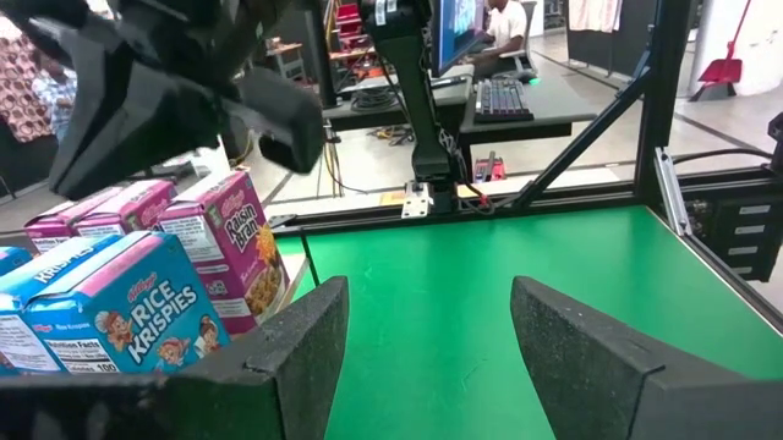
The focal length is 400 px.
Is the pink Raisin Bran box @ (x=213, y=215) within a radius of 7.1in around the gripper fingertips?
No.
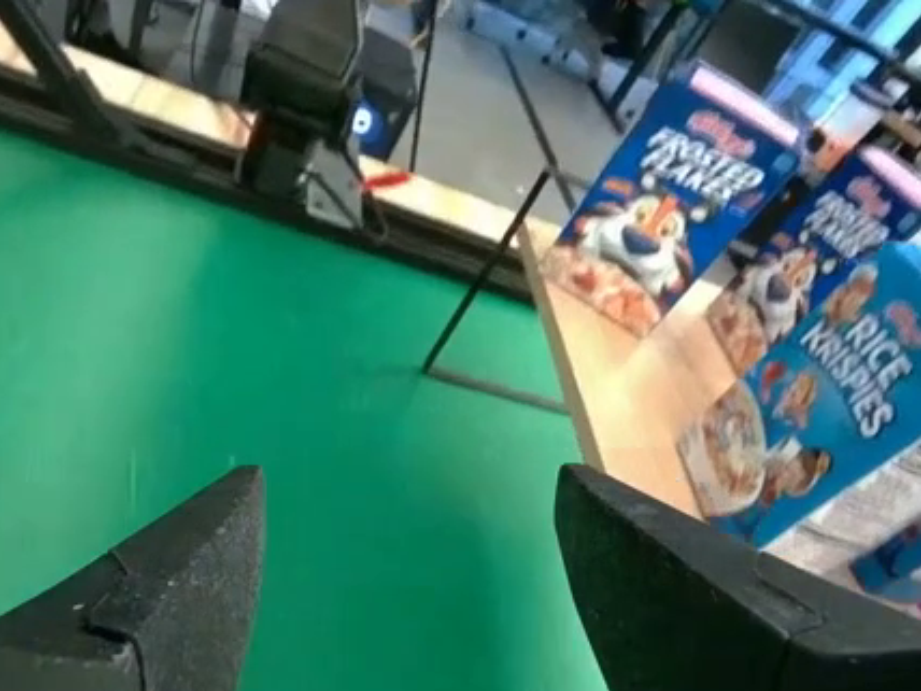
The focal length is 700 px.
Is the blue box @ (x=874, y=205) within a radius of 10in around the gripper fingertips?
No.
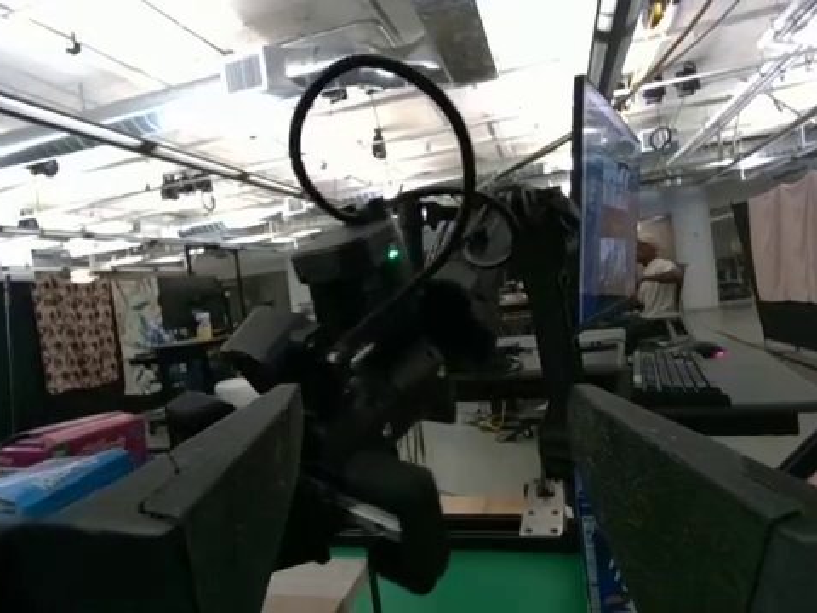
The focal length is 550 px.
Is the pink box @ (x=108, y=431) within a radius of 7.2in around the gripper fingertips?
No.
